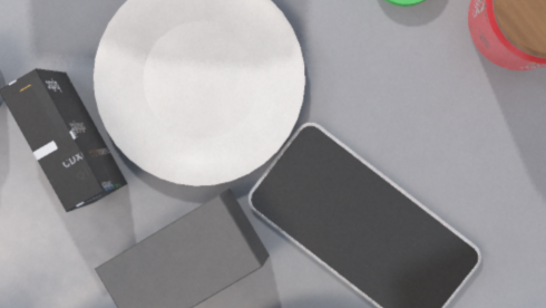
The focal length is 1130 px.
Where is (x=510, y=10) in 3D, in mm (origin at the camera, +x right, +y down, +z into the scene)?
(134, -80, 636)

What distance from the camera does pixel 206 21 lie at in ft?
2.566

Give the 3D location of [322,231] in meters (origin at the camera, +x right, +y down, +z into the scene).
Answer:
(0.034, 0.053, 0.777)

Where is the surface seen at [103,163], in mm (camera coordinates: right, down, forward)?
(-114, 6, 756)

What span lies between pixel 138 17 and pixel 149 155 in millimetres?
95

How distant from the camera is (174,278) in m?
0.732

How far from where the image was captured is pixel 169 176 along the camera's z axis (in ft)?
2.544

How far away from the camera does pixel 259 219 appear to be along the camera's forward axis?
78.9 cm

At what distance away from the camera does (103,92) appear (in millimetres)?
778

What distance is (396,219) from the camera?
77.3cm

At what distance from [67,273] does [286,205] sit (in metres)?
0.165

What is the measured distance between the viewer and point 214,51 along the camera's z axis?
78.3 cm

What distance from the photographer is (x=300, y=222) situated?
0.778 m

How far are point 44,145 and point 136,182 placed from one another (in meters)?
0.092

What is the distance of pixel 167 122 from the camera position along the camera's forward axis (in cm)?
78.7
